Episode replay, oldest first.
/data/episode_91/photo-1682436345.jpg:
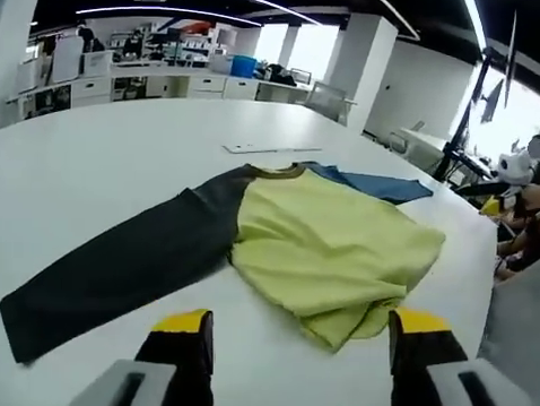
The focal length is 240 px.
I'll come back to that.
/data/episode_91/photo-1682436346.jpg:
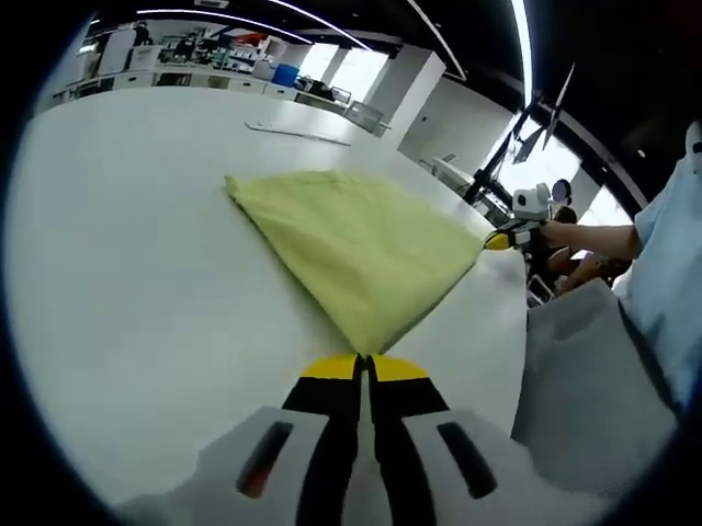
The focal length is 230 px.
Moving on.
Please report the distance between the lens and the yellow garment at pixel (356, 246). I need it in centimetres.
20 centimetres

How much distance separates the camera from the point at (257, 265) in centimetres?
15 centimetres

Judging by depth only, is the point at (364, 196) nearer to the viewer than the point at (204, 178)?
no

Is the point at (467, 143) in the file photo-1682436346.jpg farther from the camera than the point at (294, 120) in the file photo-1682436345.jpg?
yes

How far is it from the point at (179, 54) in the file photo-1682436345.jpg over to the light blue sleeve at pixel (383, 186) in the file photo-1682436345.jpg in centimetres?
599 centimetres

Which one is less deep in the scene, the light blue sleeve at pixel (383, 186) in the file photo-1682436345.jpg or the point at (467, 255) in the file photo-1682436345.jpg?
the point at (467, 255) in the file photo-1682436345.jpg

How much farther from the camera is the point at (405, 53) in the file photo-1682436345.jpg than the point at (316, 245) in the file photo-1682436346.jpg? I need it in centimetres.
352 centimetres

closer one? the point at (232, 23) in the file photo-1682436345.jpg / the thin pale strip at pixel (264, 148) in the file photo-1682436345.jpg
the thin pale strip at pixel (264, 148) in the file photo-1682436345.jpg

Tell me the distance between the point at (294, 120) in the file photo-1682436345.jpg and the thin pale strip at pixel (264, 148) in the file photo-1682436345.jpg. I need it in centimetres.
40 centimetres

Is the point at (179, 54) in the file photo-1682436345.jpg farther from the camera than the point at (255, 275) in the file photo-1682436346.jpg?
yes

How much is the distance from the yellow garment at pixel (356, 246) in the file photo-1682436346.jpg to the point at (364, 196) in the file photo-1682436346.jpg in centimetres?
13 centimetres

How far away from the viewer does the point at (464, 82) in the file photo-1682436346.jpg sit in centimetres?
366 centimetres

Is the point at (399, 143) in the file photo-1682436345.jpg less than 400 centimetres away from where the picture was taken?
yes

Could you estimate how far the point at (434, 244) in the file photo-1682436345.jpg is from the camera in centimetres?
34 centimetres

